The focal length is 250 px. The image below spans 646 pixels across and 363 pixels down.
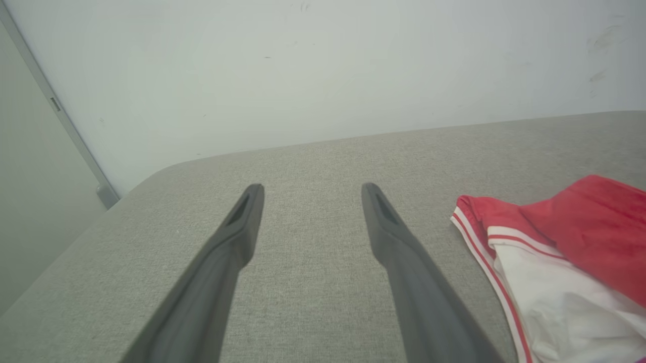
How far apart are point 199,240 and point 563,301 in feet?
1.092

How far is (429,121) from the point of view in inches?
26.75

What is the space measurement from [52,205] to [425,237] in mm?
911

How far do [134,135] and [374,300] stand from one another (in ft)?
2.677

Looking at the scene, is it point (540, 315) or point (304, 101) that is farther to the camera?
point (304, 101)

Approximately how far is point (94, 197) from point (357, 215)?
88.9 cm

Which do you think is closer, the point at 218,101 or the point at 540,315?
the point at 540,315

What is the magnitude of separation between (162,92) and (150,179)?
286 mm

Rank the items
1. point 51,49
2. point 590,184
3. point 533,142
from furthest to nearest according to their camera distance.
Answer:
point 51,49 > point 533,142 > point 590,184

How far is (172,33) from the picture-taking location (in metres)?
0.578

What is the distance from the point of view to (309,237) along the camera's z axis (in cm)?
26.7

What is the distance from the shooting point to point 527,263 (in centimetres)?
18.5

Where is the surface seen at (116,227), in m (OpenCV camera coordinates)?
(-0.299, 0.077, 0.352)

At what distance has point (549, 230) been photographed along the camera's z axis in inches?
7.60

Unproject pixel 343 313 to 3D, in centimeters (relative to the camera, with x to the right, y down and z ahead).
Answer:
(1.8, 11.3, 19.9)

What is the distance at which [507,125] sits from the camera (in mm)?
450

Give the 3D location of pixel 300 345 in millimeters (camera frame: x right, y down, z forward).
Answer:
(-16, 130, 185)

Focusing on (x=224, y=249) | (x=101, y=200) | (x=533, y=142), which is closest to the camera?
(x=224, y=249)

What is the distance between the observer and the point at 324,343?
184 mm

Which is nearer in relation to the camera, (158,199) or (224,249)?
(224,249)

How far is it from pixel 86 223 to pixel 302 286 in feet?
2.804

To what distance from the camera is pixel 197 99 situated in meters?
0.660

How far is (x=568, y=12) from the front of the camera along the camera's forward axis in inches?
21.26
